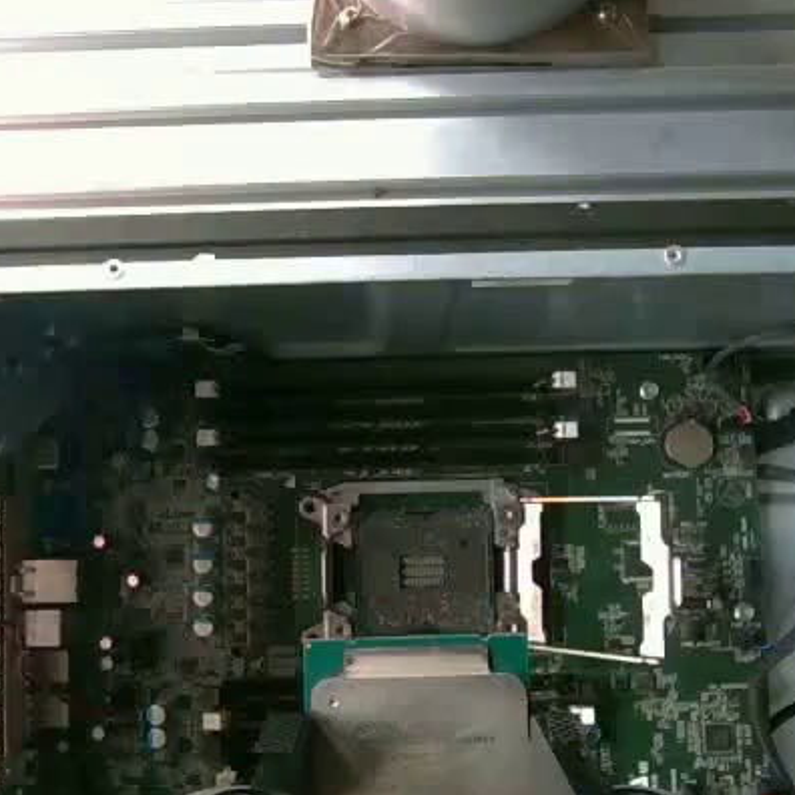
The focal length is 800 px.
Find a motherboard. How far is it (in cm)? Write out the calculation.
Pixel: (247, 506)
Endpoints: (79, 586), (757, 586)
Size in the image = 757 - 79 = 678 px
Physical size ≈ 28.2 cm
Distance = focal length · physical size / size in the image = 800 · 28.2 / 678 = 33.3 cm
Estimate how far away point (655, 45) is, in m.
0.38
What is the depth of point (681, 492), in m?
0.34
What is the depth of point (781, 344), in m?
0.33
